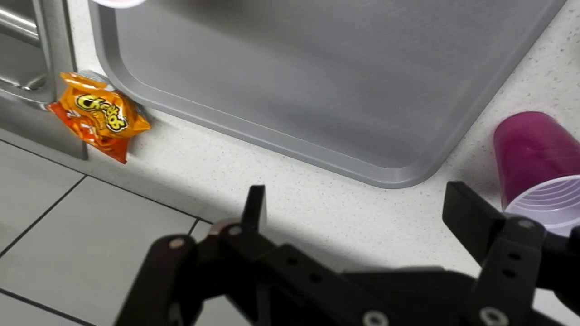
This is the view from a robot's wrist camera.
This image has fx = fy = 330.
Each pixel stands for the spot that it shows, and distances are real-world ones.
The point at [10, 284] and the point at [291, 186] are 372 millimeters apart.
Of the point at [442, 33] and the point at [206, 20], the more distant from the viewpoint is the point at [206, 20].
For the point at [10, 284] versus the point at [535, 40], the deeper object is the point at [10, 284].
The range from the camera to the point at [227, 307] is 473 millimeters.
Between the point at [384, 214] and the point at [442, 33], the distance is 242 millimeters.
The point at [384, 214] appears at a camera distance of 454 millimeters.
